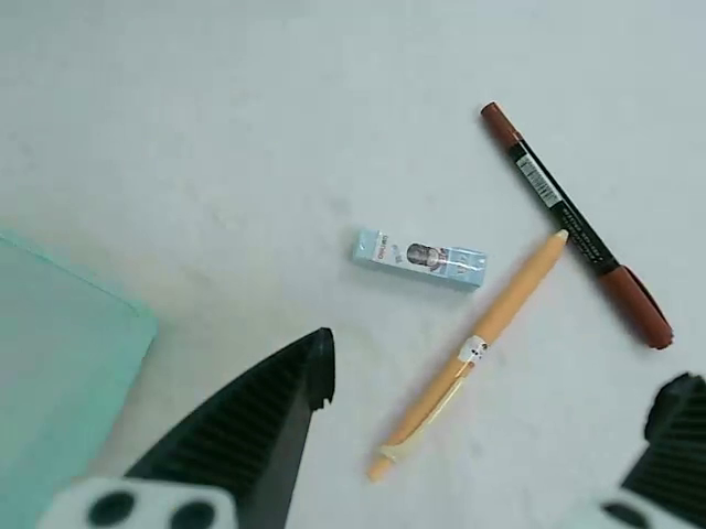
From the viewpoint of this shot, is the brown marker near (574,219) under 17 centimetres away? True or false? False
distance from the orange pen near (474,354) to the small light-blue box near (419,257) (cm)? 4.7 centimetres
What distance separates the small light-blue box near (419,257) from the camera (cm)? 20.8 centimetres
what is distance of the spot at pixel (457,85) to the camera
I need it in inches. 9.3 inches
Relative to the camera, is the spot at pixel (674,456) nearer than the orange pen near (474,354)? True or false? True
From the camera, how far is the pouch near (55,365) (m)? 0.214 metres
